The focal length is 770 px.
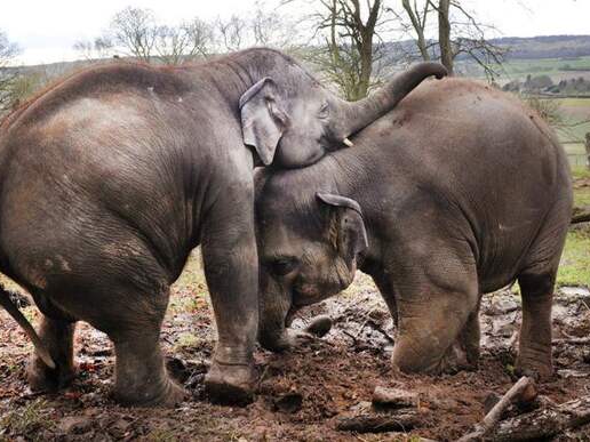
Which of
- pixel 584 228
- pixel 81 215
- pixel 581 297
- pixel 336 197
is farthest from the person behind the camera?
pixel 584 228

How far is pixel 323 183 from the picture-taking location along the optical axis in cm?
574

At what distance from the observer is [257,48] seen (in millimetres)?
5799

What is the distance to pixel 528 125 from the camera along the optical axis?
5.87 metres

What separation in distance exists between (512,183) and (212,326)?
327 cm

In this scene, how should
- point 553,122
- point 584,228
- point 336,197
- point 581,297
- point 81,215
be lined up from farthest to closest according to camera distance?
point 553,122
point 584,228
point 581,297
point 336,197
point 81,215

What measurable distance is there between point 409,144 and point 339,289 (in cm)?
122

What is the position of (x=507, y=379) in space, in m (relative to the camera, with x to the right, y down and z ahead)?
(1.64, 1.23, 5.99)

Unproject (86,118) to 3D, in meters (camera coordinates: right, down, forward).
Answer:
(-1.22, -0.60, 4.52)

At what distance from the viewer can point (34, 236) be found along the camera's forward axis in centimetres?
427

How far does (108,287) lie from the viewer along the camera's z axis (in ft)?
14.6

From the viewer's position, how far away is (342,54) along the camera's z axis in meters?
21.6

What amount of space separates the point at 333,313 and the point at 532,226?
2634 mm

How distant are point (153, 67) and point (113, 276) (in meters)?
1.51

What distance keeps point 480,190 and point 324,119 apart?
128 cm

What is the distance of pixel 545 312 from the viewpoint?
615 centimetres

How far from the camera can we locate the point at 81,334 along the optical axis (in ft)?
23.6

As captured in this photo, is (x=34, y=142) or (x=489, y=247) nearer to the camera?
(x=34, y=142)

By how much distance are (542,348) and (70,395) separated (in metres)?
3.57

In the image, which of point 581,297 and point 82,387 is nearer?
point 82,387

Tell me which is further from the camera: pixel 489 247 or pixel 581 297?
pixel 581 297

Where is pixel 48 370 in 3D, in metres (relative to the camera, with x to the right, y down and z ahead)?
(-1.74, 1.06, 5.45)

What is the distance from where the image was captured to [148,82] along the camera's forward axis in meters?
4.97
